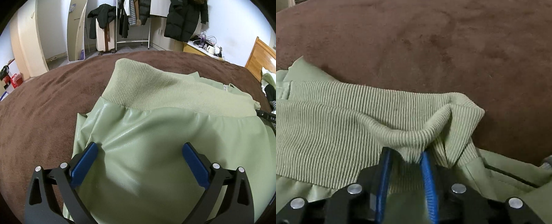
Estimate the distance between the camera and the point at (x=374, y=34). Looks like 20.4cm.
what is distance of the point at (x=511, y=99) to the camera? 15.5cm.
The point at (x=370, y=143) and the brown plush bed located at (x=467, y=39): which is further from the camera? I think the brown plush bed located at (x=467, y=39).
